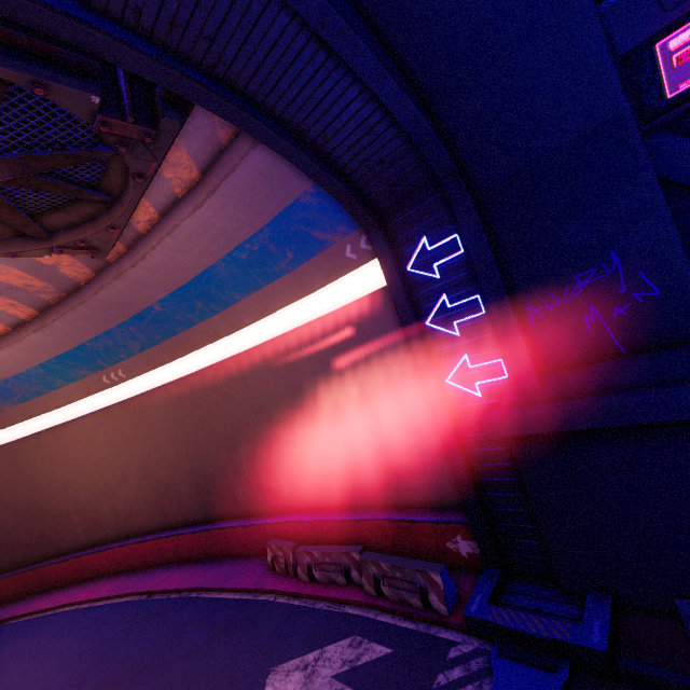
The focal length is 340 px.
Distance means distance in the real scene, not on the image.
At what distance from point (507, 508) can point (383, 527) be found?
12.8ft

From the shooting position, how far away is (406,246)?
8297 millimetres

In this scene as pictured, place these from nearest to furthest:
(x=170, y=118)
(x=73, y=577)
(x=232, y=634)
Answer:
(x=170, y=118)
(x=232, y=634)
(x=73, y=577)

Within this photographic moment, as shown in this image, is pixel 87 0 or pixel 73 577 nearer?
pixel 87 0

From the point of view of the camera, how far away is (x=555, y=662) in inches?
231

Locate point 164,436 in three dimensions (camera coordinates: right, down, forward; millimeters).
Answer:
(-8150, 4112, 15570)

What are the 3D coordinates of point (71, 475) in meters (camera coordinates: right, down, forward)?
(-13.76, 6.60, 17.38)

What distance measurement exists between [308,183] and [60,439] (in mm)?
18468

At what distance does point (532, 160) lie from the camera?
21.0ft

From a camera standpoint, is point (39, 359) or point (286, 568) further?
point (39, 359)

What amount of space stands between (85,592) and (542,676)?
18475mm

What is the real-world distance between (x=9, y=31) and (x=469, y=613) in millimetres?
11770

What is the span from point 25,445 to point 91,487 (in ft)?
14.3

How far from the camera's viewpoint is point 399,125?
6.63 meters

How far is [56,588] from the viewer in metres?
17.0

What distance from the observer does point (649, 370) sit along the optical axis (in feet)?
18.7

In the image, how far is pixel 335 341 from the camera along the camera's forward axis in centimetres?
1089

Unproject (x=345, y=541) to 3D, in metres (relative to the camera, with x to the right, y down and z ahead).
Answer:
(0.02, 6.33, 11.09)

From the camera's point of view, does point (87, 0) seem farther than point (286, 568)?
No

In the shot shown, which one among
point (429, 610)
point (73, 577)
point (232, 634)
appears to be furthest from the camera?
point (73, 577)

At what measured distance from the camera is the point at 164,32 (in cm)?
498

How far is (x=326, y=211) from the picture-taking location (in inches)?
352

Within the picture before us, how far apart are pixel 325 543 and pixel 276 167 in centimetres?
1137
